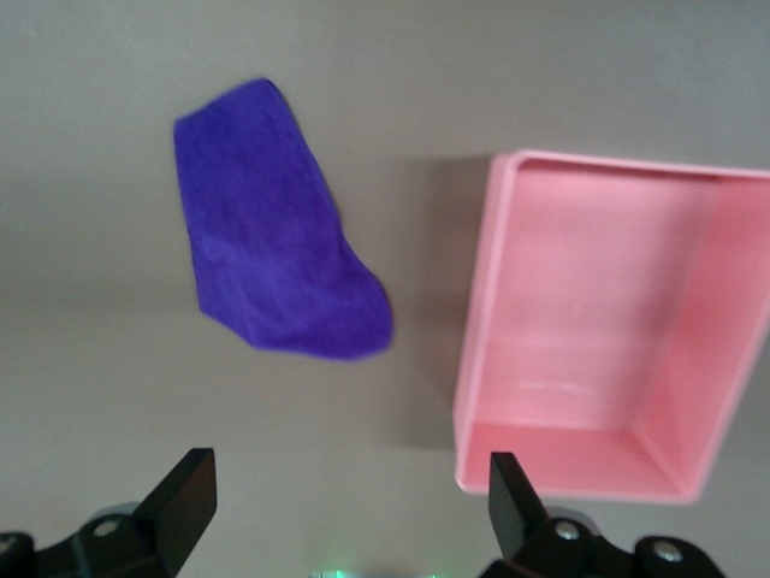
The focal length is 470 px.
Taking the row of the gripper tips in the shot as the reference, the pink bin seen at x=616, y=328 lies above it.
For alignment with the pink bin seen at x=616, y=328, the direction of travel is right.
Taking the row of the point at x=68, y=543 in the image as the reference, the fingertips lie above it.
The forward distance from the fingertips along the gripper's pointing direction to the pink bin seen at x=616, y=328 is 13 in.
